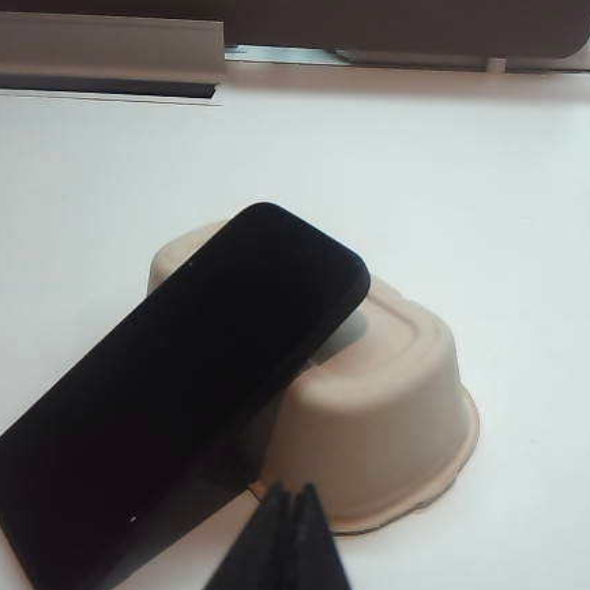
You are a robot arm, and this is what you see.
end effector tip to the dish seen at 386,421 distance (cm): 14.1
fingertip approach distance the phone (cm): 11.2
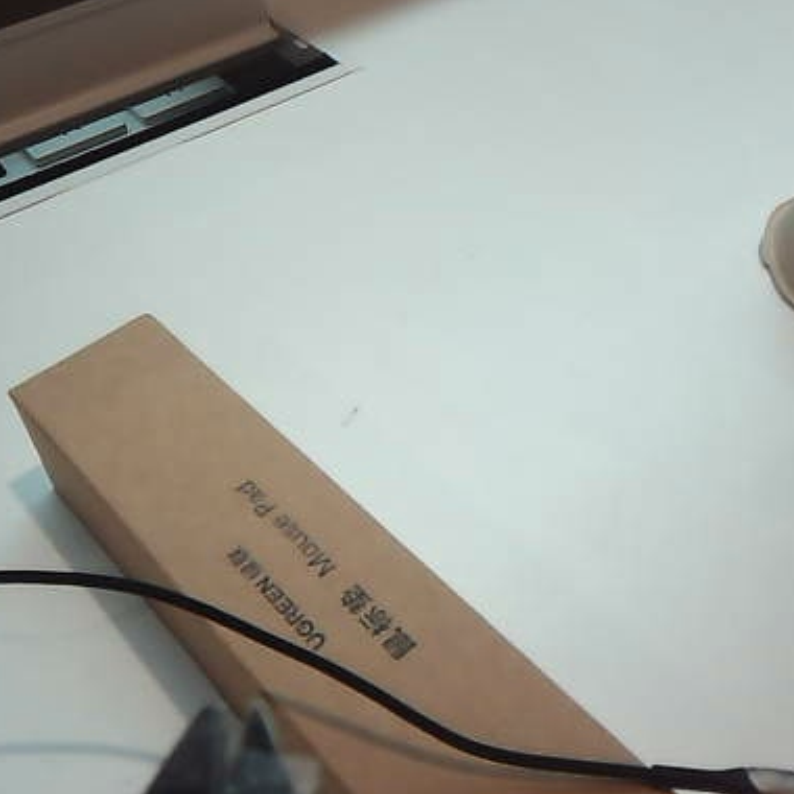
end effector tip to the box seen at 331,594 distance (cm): 20.8
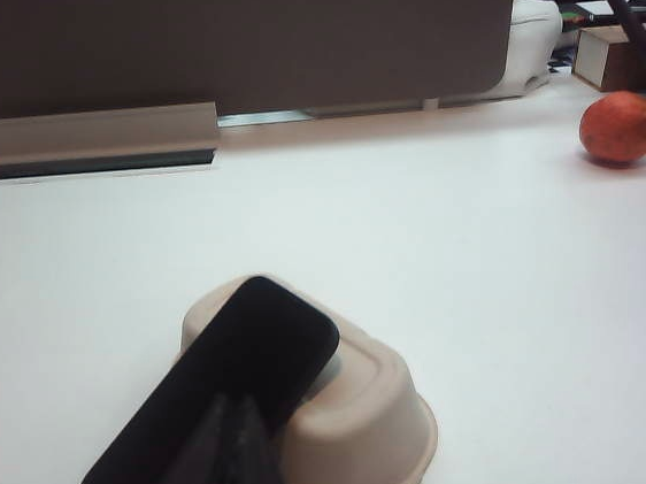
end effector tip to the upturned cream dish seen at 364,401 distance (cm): 20.1
